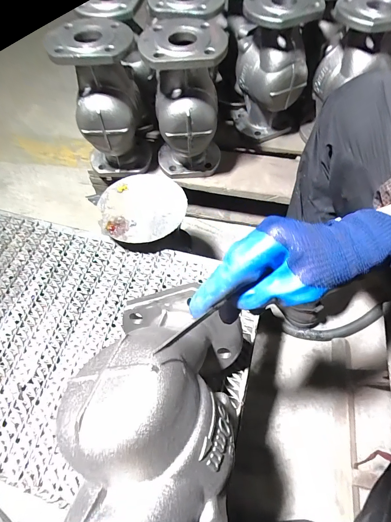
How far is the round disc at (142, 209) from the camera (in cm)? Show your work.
Opposite edges: (96, 206), (187, 206)
True size ~ 17.2 cm
Size in the image = 187 - 96 = 91 px
Focal length ~ 290 px
Depth = focal length * true size / size in the image = 290 * 17.2 / 91 = 54.8 cm
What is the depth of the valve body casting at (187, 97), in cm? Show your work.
Opposite edges: (182, 18), (182, 178)
True size ~ 35.1 cm
Size in the image = 178 - 18 = 160 px
Depth = focal length * true size / size in the image = 290 * 35.1 / 160 = 63.6 cm
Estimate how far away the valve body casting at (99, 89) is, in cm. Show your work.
Opposite edges: (86, 18), (111, 178)
True size ~ 35.1 cm
Size in the image = sqrt((111 - 86)**2 + (178 - 18)**2) = 162 px
Depth = focal length * true size / size in the image = 290 * 35.1 / 162 = 62.8 cm
